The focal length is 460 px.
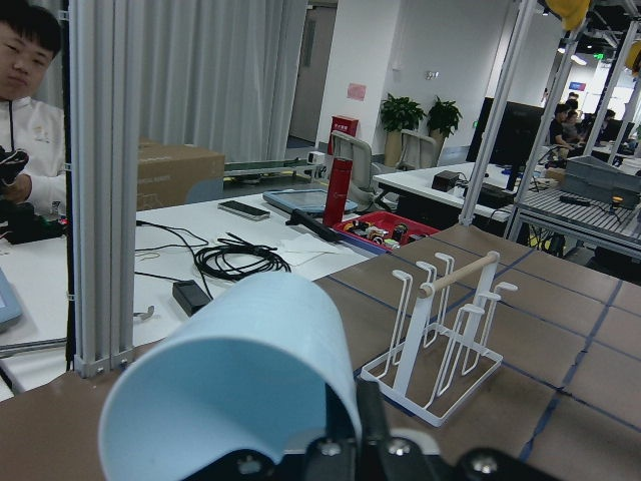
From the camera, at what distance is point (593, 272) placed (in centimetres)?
128.5

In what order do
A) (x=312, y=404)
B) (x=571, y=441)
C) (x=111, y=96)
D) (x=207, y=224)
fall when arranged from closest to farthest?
1. (x=312, y=404)
2. (x=111, y=96)
3. (x=571, y=441)
4. (x=207, y=224)

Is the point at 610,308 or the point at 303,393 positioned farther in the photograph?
the point at 610,308

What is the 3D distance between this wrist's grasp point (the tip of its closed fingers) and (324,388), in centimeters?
3.8

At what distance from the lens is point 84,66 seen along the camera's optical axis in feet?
1.460

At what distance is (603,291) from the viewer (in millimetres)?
1157

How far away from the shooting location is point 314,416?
187 mm

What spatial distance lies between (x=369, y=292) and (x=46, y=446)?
2.007 ft

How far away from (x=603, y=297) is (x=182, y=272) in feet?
3.287

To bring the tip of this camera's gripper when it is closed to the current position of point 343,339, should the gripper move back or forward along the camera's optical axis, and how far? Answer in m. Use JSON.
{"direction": "forward", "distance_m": 0.019}

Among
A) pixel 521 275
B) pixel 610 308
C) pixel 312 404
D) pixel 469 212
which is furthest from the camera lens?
pixel 469 212

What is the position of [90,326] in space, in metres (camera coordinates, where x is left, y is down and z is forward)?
(0.275, 0.099, 0.549)

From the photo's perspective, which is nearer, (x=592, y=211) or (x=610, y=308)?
(x=610, y=308)

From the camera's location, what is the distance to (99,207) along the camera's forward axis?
0.508 meters

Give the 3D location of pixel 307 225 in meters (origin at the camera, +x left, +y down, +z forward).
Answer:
(0.046, -0.051, 1.434)

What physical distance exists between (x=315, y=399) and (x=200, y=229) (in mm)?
1168

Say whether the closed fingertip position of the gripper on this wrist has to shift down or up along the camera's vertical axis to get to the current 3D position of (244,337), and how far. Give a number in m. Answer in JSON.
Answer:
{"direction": "up", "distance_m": 0.031}

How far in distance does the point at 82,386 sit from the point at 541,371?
68.9 cm

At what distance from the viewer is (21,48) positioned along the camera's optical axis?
50.07 inches

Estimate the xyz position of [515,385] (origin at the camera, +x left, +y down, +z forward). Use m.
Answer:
(-0.299, 0.222, 0.722)

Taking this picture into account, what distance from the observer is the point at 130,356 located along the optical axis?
2.001ft

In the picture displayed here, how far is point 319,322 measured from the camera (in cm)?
16.6

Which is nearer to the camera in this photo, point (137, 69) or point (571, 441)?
point (137, 69)

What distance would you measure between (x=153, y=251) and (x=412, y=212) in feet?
4.771

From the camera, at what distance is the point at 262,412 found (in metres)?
0.191

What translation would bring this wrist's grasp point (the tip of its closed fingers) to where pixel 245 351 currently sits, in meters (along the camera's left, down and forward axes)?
(0.046, -0.010, 0.044)
